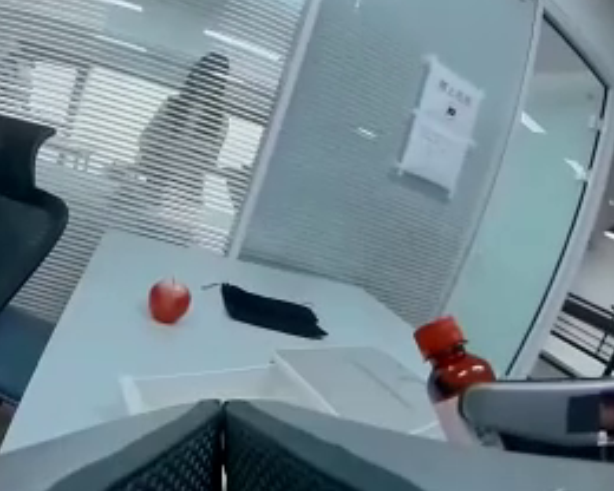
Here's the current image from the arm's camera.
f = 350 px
- Of point x=376, y=362 and point x=291, y=27, which has the smaller depth?
A. point x=376, y=362
B. point x=291, y=27
- A
- Less than 200 cm from the camera: is that where point x=369, y=20 is?
A. Yes
B. No
- A
- Point x=435, y=246 vs point x=223, y=166, which is nearer the lens?
A. point x=223, y=166
B. point x=435, y=246
- A
- Tell me if point x=393, y=116 is farther away than point x=147, y=79.
A. No
B. Yes
- B
